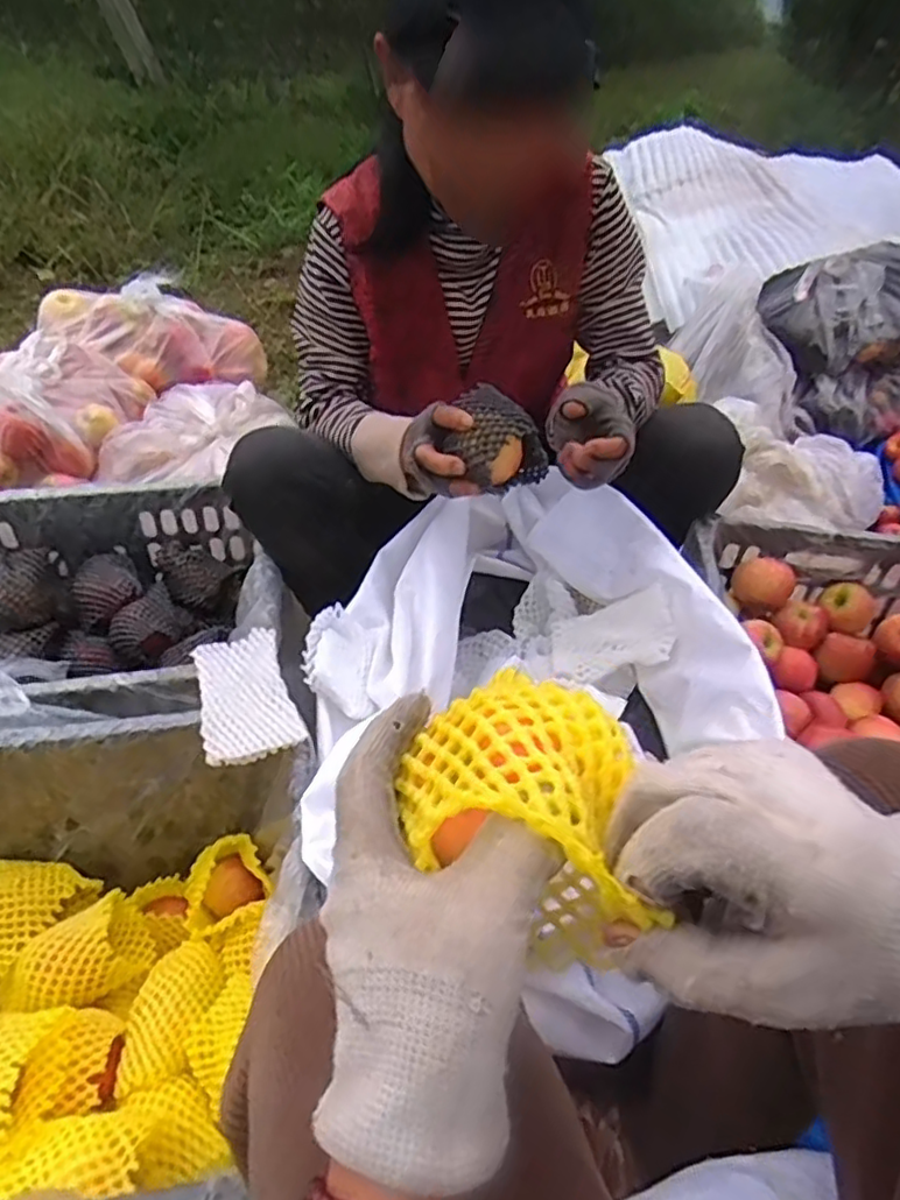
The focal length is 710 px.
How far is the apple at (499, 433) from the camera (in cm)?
64.6
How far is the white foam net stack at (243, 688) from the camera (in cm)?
60.8
